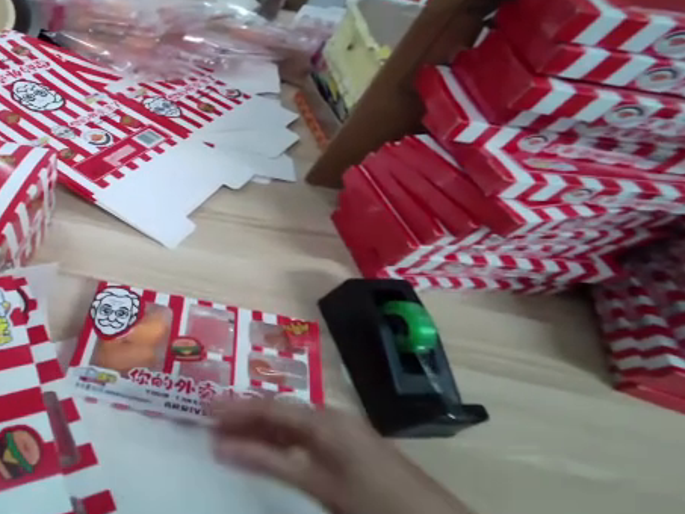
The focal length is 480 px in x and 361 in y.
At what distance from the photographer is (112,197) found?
1.625 feet

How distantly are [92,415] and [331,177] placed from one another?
1.476 feet

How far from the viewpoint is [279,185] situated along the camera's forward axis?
2.120ft

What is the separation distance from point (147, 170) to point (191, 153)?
0.255ft

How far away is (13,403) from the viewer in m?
0.182

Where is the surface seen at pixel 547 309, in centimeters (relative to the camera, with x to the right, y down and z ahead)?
(18.7, 6.2, 67.8)

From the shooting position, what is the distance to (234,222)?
579 mm

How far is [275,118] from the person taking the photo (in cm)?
72.9

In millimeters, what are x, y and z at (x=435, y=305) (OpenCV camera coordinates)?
(83, 62, 627)

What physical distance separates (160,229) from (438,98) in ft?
1.002

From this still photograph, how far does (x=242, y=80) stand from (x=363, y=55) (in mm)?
239

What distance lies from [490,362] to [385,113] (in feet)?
1.107

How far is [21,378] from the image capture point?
0.191 meters

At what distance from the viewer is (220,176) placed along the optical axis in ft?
1.963

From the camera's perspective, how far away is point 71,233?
1.503 feet

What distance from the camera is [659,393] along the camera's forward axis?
608 mm

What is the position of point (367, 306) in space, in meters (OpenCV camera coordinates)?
(0.017, 0.054, 0.493)
